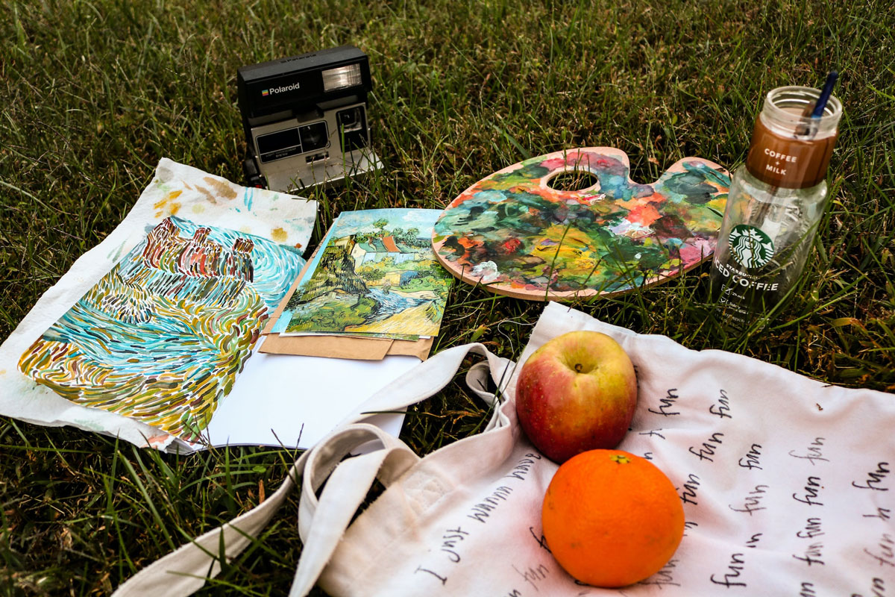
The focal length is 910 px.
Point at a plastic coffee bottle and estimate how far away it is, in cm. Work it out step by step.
Position in the image: (773, 205)
Endpoints: (735, 327), (809, 86)
Size in pixels = sqrt((809 - 735)^2 + (327 - 86)^2) = 252 px
Physical size ≈ 17.8 cm
Depth = focal length * physical size / size in pixels = 910 * 17.8 / 252 = 64.3 cm
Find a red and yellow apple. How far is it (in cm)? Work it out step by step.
Position in the image: (576, 395)
Endpoints: (541, 451), (612, 339)
Size in pixels = sqrt((612 - 541)^2 + (451 - 339)^2) = 133 px
Physical size ≈ 8.7 cm
Depth = focal length * physical size / size in pixels = 910 * 8.7 / 133 = 59.5 cm
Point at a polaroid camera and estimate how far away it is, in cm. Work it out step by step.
Position in the image: (306, 119)
Endpoints: (267, 187), (349, 45)
Size in pixels = sqrt((349 - 267)^2 + (187 - 45)^2) = 164 px
Physical size ≈ 15.5 cm
Depth = focal length * physical size / size in pixels = 910 * 15.5 / 164 = 86.0 cm
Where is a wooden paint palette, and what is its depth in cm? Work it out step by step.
Position in the image: (580, 224)
Endpoints: (432, 241), (722, 211)
Size in pixels = sqrt((722 - 432)^2 + (241 - 211)^2) = 292 px
Physical size ≈ 25.3 cm
Depth = focal length * physical size / size in pixels = 910 * 25.3 / 292 = 78.8 cm
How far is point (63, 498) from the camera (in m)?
0.633
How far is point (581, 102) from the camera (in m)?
0.971
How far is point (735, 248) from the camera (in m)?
0.657
